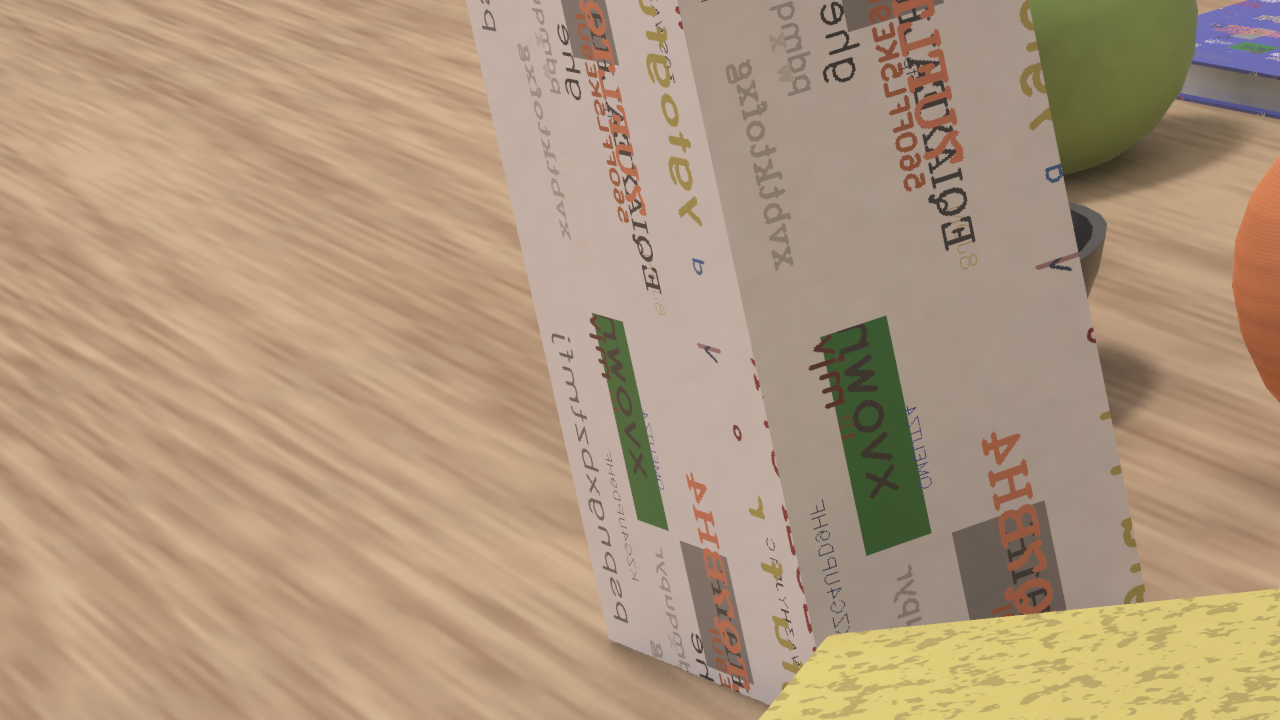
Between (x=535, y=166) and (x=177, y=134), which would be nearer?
(x=535, y=166)

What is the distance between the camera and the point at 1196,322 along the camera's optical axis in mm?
1141

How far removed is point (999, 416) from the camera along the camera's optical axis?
3.049ft

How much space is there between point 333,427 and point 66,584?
0.103 meters

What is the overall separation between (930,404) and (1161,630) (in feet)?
0.305

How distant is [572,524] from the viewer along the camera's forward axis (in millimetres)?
1091

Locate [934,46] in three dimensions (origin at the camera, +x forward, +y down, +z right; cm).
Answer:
(91.5, -5.4, 5.0)

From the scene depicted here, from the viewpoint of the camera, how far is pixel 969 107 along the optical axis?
91.9 cm

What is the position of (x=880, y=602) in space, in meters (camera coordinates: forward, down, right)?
(0.924, 0.042, 0.042)

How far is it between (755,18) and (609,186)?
5.6 cm

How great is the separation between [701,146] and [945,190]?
0.152 feet

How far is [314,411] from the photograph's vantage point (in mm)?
1232

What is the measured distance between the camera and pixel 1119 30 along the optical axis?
126.5 centimetres

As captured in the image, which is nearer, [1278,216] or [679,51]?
[679,51]

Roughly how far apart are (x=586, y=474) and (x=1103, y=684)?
0.618ft

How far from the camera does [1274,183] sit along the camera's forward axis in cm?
99.1

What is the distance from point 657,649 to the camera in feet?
3.231

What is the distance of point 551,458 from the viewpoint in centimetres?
114.6

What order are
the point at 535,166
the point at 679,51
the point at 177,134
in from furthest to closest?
the point at 177,134
the point at 535,166
the point at 679,51

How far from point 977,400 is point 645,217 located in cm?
6.6

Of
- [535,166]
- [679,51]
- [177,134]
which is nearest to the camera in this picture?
[679,51]

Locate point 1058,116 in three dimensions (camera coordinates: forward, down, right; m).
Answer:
(1.268, -0.058, 0.099)
